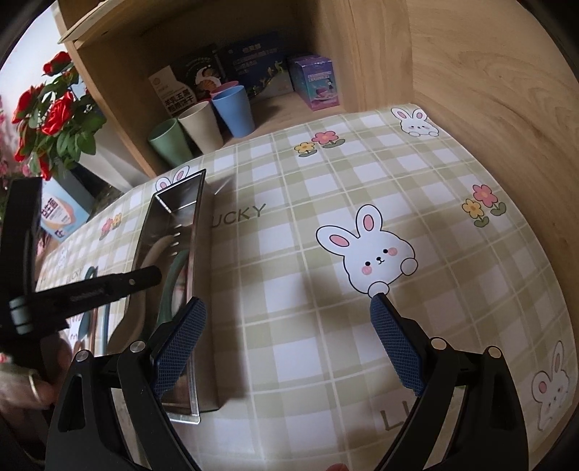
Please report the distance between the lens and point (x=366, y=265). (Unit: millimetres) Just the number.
192
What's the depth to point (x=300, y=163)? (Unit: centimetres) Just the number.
29.7
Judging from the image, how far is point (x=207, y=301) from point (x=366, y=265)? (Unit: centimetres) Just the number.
15.3
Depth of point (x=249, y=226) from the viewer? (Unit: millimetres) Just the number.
253
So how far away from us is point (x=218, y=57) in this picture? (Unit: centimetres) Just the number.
41.7
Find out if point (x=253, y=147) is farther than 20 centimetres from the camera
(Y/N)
Y
